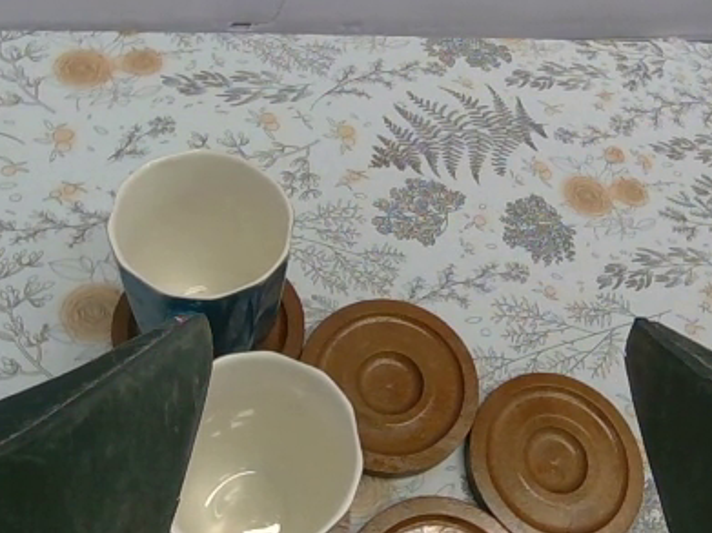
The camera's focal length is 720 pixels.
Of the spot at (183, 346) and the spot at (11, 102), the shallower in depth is the spot at (183, 346).
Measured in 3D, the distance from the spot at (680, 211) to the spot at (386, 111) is 9.8 inches.
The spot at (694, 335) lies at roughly 19.2 inches from the camera.
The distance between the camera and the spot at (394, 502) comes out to 15.7 inches.
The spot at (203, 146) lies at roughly 20.1 inches from the camera.
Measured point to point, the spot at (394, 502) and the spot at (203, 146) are 10.8 inches apart.
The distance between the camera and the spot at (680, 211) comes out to 21.7 inches.
